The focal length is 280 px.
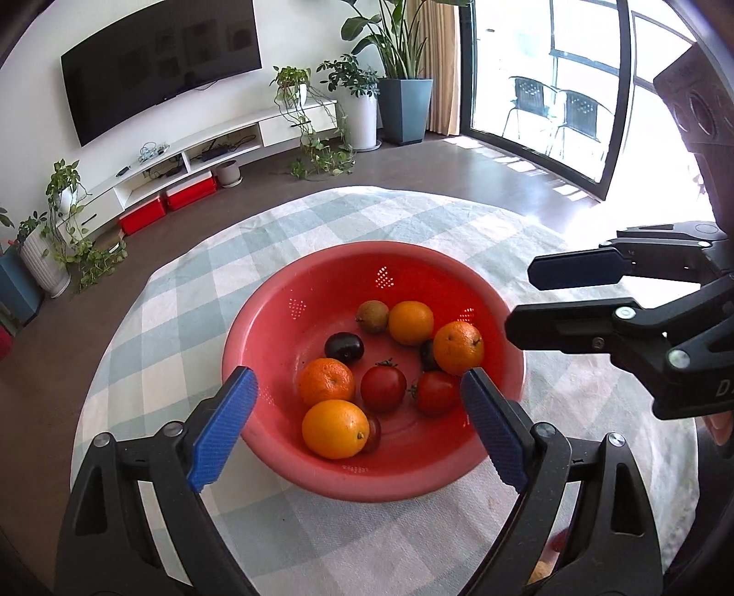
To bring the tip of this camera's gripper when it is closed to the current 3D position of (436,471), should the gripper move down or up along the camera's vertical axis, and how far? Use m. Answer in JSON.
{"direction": "down", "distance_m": 0.051}

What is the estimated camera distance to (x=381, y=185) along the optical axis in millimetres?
1504

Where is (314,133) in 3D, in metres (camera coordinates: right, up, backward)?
(-0.279, 1.043, -1.622)

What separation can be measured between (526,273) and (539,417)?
0.170 m

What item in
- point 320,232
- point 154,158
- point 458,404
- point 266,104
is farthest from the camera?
point 266,104

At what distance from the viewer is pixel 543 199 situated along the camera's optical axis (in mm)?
1353

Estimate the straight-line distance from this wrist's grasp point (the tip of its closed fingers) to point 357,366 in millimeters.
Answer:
93

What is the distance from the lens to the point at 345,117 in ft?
5.555

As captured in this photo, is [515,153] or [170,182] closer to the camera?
[170,182]

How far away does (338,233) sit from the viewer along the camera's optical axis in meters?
0.358

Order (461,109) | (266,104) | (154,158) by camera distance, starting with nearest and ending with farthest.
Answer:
(154,158)
(266,104)
(461,109)

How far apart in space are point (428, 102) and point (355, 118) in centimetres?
63.8

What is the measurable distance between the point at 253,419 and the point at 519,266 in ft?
0.998

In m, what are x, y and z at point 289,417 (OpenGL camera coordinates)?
(-0.047, -0.085, -0.178)

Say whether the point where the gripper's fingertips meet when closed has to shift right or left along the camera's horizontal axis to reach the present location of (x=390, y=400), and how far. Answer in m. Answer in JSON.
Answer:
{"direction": "right", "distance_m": 0.023}

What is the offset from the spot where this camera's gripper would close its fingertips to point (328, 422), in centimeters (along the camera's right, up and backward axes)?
(-1.6, -3.8, -1.6)

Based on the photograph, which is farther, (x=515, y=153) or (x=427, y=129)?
(x=427, y=129)

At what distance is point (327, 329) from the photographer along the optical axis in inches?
9.59

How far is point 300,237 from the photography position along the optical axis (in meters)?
0.358

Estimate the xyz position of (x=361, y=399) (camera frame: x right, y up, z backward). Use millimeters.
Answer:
(3, -78, -199)

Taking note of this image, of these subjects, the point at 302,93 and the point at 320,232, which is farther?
the point at 302,93

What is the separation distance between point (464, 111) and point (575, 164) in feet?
3.652

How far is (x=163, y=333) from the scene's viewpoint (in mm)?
256

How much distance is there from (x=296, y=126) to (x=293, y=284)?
5.649 feet

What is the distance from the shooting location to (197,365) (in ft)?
0.749

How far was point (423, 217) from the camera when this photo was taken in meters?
0.368

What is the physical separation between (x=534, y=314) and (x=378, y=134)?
2.420m
